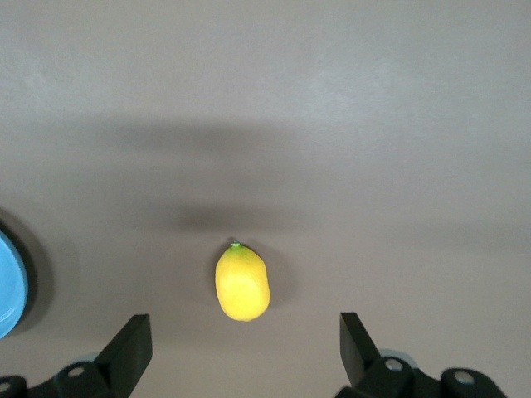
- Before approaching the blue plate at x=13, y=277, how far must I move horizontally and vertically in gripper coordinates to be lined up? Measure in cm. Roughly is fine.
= left by 30 and down by 6
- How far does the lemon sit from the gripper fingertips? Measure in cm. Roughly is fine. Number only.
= 18
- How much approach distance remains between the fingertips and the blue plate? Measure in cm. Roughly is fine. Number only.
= 23
